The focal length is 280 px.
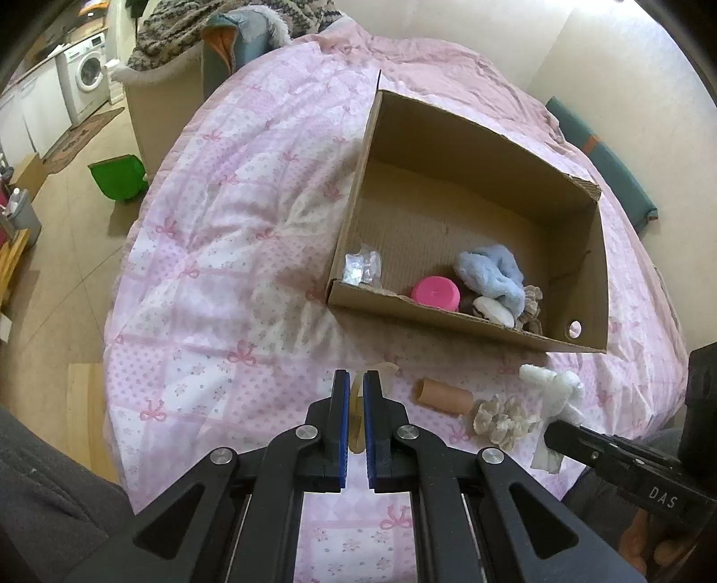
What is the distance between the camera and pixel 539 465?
12.9cm

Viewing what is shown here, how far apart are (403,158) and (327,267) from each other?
0.504 ft

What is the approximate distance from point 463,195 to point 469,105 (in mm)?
801

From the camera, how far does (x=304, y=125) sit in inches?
13.91

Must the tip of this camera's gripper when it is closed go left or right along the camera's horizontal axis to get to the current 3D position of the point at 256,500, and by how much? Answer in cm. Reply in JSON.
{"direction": "left", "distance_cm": 2.4}

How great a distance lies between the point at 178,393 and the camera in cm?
17.4

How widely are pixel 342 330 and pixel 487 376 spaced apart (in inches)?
5.94

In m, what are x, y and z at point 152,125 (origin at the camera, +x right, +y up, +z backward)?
(-0.601, 0.530, -0.516)

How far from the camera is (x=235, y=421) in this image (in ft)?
0.593

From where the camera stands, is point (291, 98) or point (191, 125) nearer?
point (191, 125)

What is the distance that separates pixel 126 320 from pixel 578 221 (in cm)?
51.8

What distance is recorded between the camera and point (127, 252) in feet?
0.698

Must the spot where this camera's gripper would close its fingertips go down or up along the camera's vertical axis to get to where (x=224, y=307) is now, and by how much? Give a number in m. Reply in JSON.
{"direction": "up", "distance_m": 0.032}

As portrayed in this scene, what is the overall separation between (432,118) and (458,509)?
0.275 meters

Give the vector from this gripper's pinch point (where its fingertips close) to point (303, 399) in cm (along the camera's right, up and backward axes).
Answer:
(-4.0, -3.9, -7.2)

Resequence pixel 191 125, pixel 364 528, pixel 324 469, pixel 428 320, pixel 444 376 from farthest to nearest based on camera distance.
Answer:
pixel 191 125 > pixel 444 376 > pixel 428 320 > pixel 364 528 > pixel 324 469

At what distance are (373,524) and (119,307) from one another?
0.296 m

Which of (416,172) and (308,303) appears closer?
(308,303)

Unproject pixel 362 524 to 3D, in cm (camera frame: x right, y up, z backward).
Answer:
(0.5, -15.9, -15.5)

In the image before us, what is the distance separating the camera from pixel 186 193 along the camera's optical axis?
248 millimetres

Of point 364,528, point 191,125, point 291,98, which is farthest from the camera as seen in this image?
point 291,98

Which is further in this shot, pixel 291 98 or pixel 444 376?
pixel 291 98

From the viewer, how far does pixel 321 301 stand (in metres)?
0.246

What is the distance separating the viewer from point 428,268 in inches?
10.91

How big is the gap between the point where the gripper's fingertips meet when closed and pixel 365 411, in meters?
0.038

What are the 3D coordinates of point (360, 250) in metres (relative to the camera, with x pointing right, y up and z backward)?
(0.005, 0.047, -0.235)

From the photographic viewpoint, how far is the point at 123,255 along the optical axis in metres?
0.212
